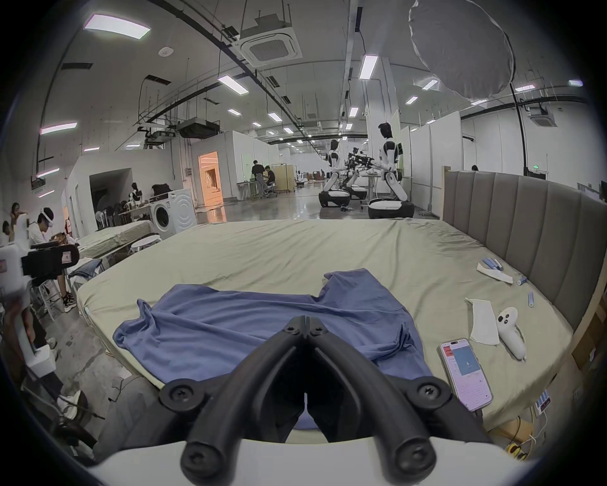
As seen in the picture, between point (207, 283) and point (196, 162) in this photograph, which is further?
point (196, 162)

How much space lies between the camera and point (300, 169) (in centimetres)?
753.7

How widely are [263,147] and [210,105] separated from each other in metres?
3.277

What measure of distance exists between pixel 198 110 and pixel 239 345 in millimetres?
8772

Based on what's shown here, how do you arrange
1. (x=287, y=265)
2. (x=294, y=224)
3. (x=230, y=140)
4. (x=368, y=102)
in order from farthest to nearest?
(x=230, y=140) → (x=368, y=102) → (x=294, y=224) → (x=287, y=265)

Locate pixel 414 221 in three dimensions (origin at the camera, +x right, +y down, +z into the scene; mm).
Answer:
(735, -147, 1038)

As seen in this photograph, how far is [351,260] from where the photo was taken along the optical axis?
0.602 m

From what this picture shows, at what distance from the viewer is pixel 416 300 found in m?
0.372

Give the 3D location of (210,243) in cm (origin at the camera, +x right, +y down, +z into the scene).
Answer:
(-51.3, -0.1, 90.4)

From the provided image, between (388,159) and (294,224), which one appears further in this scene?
(388,159)

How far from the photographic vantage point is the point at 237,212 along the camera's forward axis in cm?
503.5

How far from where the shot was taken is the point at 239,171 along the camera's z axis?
6948 millimetres

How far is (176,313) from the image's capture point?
1.211 ft

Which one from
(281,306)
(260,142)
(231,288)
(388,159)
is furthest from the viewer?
(260,142)

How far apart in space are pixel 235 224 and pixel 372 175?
3.534 meters

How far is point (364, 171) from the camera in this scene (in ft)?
15.652

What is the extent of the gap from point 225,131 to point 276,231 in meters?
8.284

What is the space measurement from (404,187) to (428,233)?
408.8 cm

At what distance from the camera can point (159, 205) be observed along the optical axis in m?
2.303

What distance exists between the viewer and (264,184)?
7111 millimetres

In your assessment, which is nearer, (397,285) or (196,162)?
(397,285)

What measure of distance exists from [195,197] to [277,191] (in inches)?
149.45

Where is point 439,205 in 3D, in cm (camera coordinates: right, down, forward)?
(242.1, -67.7, 255.8)
